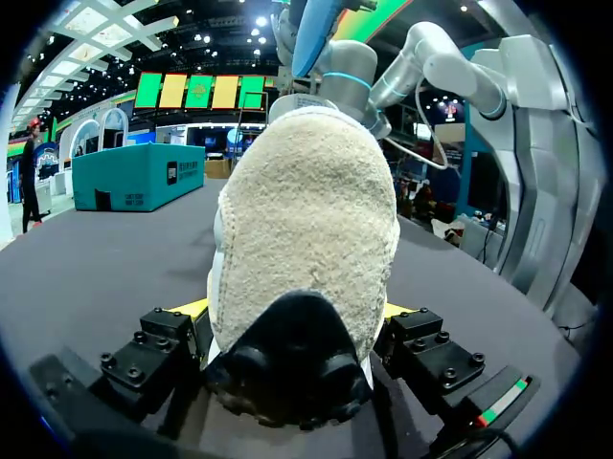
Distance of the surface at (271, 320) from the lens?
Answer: Approximately 63 mm
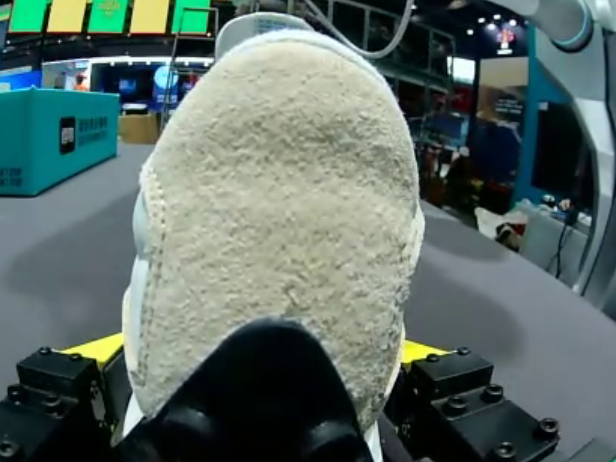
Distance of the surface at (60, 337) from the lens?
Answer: Approximately 119 mm
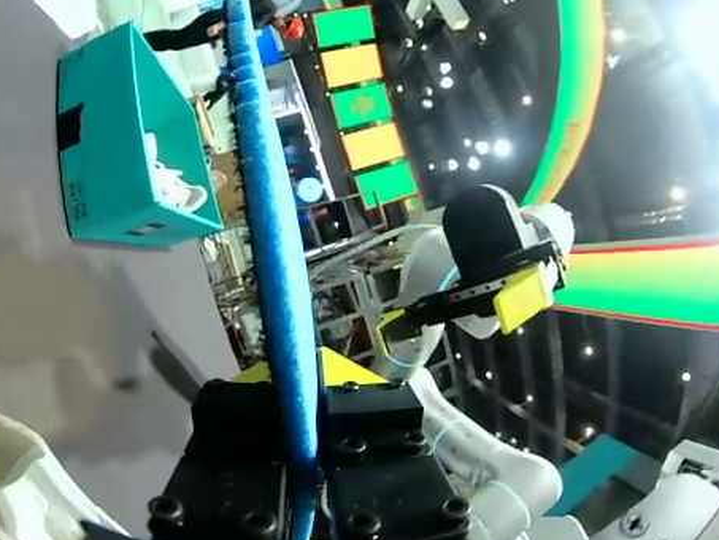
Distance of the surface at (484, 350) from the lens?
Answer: Approximately 7445 mm
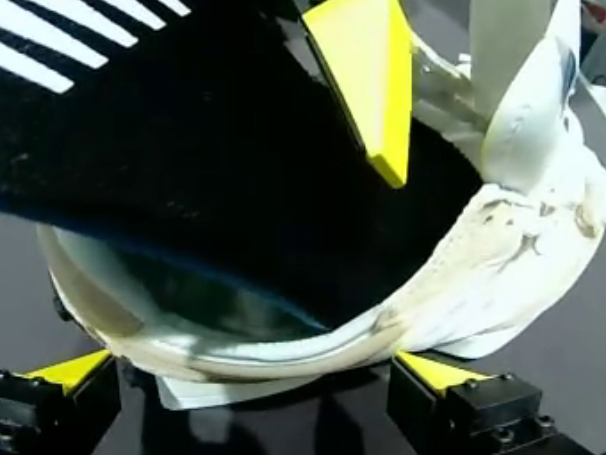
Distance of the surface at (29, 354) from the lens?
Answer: Approximately 156 mm
